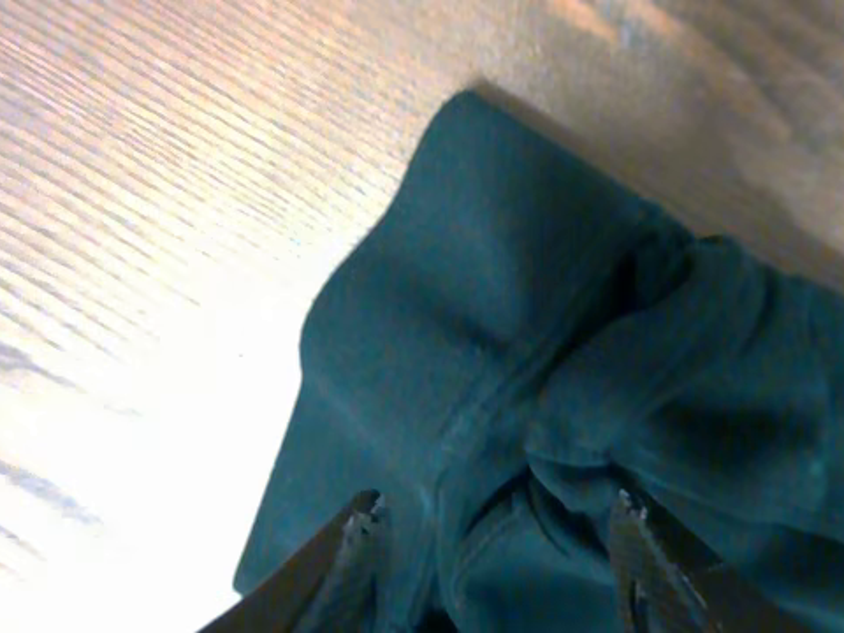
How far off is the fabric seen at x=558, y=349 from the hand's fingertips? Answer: ~0.089 m.
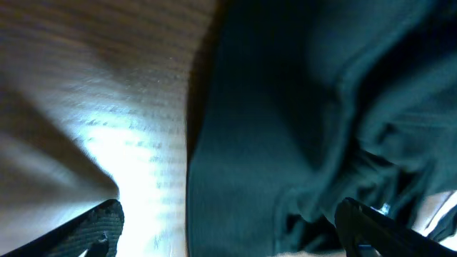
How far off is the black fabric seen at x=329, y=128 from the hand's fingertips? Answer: ~0.068 m.
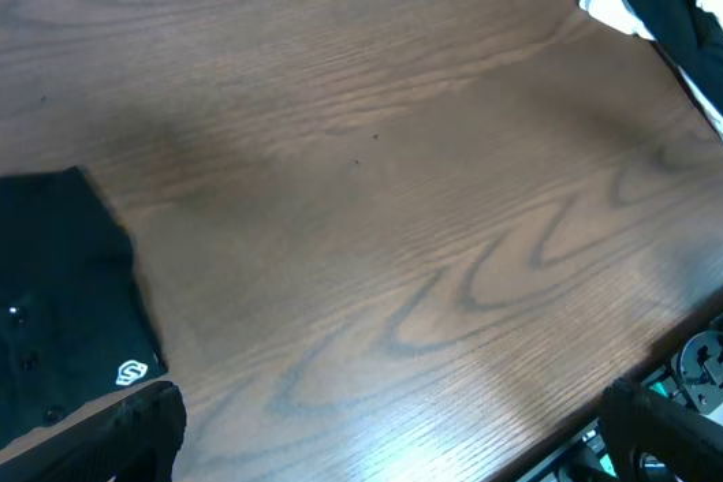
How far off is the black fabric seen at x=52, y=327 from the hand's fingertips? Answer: ~0.363 m.
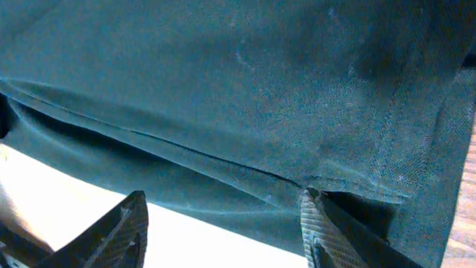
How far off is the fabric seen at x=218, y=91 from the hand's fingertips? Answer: ~0.083 m.
